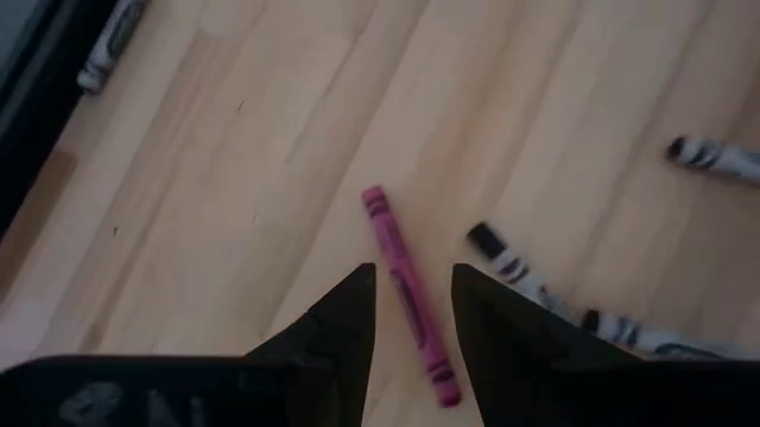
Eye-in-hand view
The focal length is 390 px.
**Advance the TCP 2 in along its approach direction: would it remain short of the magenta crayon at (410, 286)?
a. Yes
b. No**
b. No

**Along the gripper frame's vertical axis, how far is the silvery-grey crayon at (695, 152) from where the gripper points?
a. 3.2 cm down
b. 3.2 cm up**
b. 3.2 cm up

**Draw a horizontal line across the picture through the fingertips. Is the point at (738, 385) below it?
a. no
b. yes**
b. yes

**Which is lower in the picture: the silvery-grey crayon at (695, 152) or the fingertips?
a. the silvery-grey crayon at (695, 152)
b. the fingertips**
b. the fingertips

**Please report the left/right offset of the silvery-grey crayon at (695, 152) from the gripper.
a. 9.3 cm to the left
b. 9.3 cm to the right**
b. 9.3 cm to the right

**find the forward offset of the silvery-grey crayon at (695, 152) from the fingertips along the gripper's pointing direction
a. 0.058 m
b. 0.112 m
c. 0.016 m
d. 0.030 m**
d. 0.030 m

